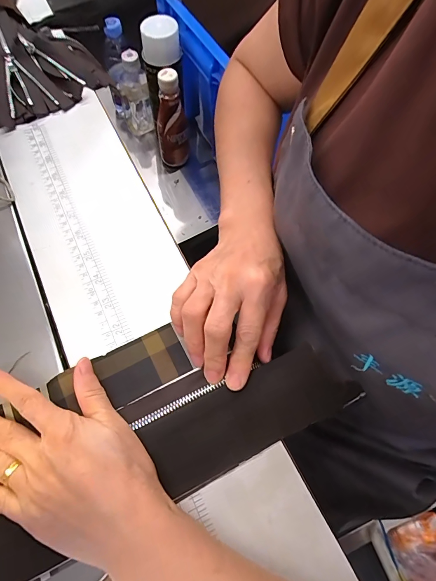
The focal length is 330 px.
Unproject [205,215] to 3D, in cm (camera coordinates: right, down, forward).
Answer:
(-2.7, -13.9, 63.4)

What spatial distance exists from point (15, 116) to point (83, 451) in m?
0.36

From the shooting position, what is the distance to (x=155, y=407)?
0.23m

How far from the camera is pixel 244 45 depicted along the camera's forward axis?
345 millimetres

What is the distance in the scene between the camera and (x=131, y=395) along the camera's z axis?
9.28 inches

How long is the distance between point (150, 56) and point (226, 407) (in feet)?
2.08

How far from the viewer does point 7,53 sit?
14.48 inches

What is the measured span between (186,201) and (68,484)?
549 millimetres

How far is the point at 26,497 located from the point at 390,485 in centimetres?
33.5

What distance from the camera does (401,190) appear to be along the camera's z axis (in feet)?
0.64

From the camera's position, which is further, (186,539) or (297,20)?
(297,20)

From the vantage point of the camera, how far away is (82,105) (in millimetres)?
375

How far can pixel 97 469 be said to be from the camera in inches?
7.23

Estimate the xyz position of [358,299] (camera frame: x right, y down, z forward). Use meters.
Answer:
(0.074, 0.006, 0.182)

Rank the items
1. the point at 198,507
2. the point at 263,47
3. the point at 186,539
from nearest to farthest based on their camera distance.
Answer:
1. the point at 186,539
2. the point at 198,507
3. the point at 263,47

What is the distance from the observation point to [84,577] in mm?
186

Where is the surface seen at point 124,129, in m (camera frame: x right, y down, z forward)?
(-0.208, -0.348, 0.732)

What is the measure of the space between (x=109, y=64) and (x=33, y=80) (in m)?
0.40

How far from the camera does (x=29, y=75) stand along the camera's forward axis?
14.42 inches

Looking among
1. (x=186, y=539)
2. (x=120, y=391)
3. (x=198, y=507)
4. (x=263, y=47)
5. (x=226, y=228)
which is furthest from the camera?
(x=263, y=47)

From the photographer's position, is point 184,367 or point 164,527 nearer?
point 164,527

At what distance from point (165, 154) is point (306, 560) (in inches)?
25.57

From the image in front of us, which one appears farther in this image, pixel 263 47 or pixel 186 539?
pixel 263 47
